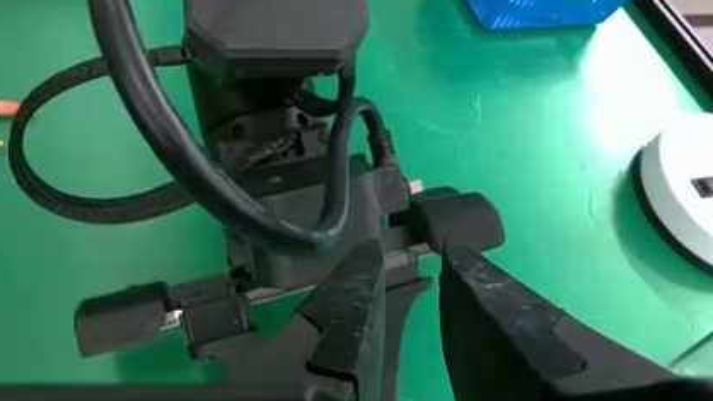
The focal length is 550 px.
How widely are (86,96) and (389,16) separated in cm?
23.1

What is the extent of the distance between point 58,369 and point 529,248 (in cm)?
26.4

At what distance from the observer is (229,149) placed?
9.08 inches

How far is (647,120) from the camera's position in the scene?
0.431m

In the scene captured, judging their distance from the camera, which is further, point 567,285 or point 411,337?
point 567,285

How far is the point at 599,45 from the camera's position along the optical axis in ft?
1.548

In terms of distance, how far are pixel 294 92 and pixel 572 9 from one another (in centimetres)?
31.7

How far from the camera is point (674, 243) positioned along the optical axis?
370 millimetres

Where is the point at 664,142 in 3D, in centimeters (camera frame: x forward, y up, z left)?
(37.7, 4.0, -21.4)

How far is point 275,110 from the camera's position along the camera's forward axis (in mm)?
236

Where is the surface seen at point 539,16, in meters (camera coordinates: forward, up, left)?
(0.446, 0.151, -0.151)

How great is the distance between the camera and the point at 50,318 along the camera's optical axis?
0.888 feet

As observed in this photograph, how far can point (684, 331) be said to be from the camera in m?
0.335

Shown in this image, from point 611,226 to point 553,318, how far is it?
12.90 inches

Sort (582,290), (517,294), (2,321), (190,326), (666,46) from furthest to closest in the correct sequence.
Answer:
1. (666,46)
2. (582,290)
3. (2,321)
4. (190,326)
5. (517,294)

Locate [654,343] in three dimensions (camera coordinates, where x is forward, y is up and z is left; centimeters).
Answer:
(32.7, -8.5, -17.6)

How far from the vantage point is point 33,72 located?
343 millimetres

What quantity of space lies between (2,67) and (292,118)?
223mm

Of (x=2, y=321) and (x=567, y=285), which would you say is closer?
(x=2, y=321)

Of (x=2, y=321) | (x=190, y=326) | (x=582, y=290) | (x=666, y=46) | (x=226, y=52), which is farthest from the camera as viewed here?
(x=666, y=46)

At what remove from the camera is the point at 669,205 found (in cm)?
36.0

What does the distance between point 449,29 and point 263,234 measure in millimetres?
370

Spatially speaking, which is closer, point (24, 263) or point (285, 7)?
point (285, 7)
